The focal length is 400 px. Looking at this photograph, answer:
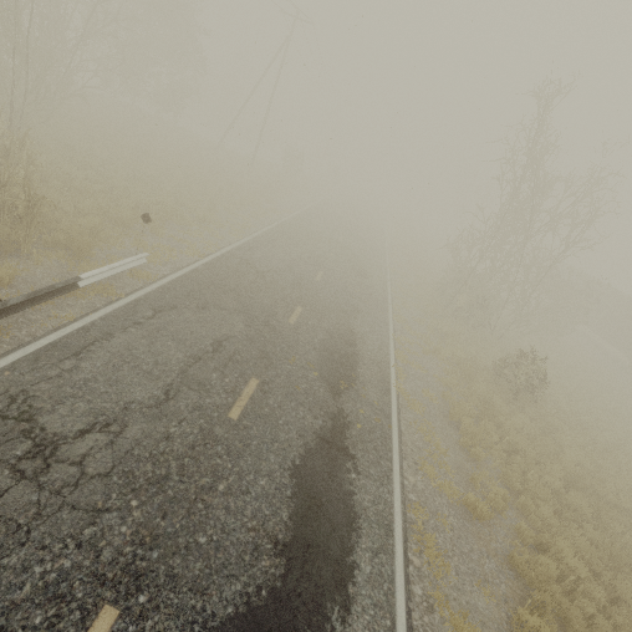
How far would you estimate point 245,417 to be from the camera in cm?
766

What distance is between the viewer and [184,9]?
30448 millimetres

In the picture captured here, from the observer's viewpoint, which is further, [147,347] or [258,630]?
[147,347]

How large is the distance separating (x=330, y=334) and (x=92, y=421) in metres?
7.85

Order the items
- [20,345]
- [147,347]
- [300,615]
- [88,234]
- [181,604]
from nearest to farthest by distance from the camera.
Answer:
1. [181,604]
2. [300,615]
3. [20,345]
4. [147,347]
5. [88,234]

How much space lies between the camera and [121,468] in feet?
18.4

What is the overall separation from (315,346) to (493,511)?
19.8 feet

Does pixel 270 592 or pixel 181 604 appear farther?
pixel 270 592

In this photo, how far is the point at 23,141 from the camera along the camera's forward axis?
476 inches

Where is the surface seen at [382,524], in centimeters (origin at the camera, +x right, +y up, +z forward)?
(120, -373, 700)

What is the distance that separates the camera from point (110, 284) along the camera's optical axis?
1010 centimetres

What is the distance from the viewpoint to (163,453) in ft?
20.1

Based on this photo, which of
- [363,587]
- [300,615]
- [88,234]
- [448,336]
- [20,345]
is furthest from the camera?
[448,336]

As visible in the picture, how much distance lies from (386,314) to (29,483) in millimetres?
14501

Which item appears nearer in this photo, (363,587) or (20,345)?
(363,587)

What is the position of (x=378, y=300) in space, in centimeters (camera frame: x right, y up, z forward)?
(297, 72, 1878)

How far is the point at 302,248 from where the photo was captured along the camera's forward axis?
2040 centimetres

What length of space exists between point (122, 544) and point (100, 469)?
1152 millimetres

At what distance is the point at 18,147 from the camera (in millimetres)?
12092

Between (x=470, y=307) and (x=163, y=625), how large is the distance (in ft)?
67.0

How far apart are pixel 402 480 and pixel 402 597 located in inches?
104

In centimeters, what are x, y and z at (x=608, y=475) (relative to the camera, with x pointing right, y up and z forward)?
(1016, -554, 1357)
